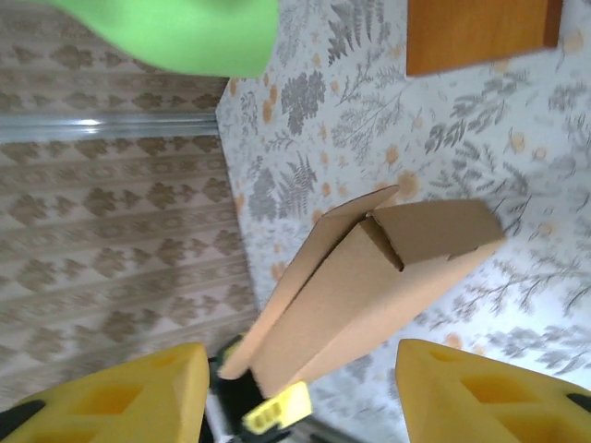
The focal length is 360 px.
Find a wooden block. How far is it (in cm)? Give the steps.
Location: (452, 32)
Opposite edges: (408, 37), (558, 37)
Span in the image = 558 - 408 = 150 px
True span ≈ 11.9 cm
Distance = focal length * true span / span in the image = 360 * 11.9 / 150 = 28.6 cm
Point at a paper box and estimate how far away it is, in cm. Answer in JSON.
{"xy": [370, 267], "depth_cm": 20.8}
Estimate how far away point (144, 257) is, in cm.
82.8
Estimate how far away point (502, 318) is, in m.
0.299
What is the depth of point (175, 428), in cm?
6.6
